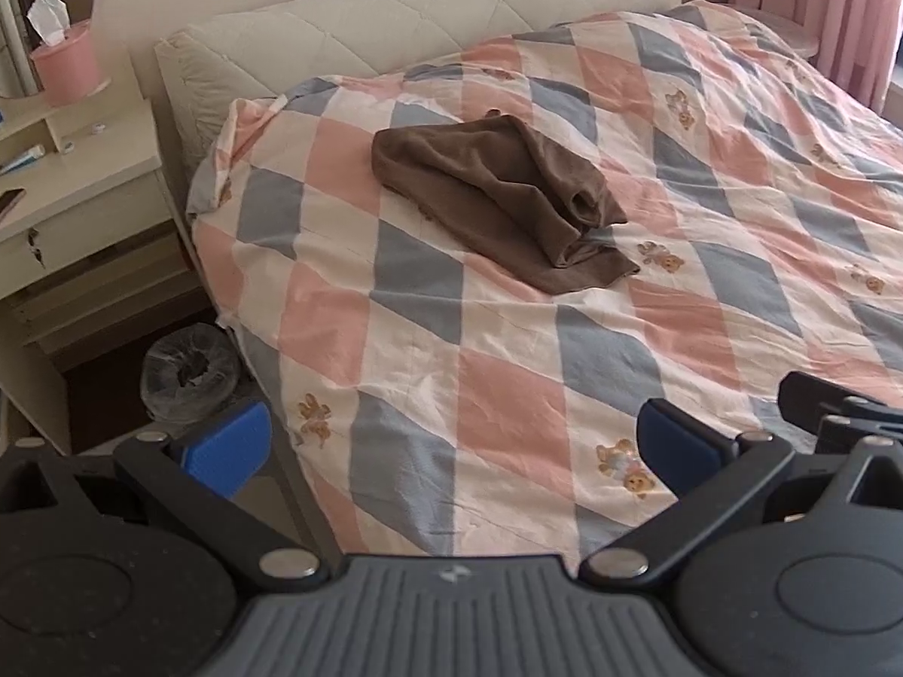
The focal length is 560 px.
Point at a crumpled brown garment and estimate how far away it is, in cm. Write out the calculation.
Location: (503, 194)
Endpoints: (405, 126), (637, 273)
Span in pixels = √((637 − 405)² + (273 − 126)²) = 275 px
Actual span ≈ 40.3 cm
Depth = focal length × actual span / span in pixels = 560 × 40.3 / 275 = 82.1 cm
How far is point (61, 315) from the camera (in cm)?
120.4
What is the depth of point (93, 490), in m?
0.076
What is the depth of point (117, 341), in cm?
144.4
